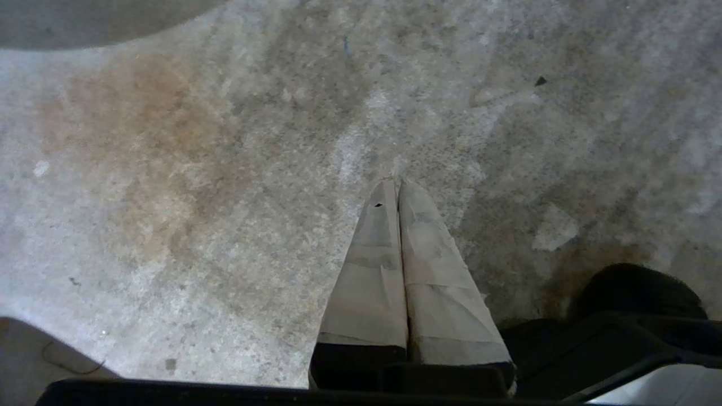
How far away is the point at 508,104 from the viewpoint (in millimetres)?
464

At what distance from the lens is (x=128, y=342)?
0.57 m

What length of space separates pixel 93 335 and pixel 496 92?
690 mm

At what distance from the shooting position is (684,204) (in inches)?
19.08

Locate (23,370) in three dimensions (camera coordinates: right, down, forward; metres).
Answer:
(-0.539, 0.259, 0.588)

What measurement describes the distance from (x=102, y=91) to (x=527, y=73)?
0.55 meters

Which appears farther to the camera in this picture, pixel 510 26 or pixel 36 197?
pixel 36 197

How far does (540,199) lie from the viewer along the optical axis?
0.49 meters

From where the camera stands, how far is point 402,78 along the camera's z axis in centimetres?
46.3

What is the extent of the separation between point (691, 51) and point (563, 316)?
0.38 meters

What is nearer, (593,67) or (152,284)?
(593,67)

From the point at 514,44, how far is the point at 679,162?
0.27 m

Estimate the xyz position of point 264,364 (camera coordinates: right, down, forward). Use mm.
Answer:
(-147, 240, 564)

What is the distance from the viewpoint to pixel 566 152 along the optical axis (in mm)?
475

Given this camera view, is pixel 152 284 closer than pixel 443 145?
No

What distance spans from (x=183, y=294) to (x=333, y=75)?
1.256ft

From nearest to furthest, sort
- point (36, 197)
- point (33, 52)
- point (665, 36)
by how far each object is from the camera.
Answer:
point (665, 36)
point (33, 52)
point (36, 197)

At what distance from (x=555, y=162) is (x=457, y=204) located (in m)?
0.14

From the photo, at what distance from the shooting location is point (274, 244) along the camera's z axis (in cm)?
51.9

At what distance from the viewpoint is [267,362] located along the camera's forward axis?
22.17 inches

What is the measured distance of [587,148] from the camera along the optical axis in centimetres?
47.3

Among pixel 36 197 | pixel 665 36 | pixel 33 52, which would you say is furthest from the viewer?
pixel 36 197

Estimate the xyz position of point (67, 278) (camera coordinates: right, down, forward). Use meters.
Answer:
(-0.438, 0.104, 0.547)
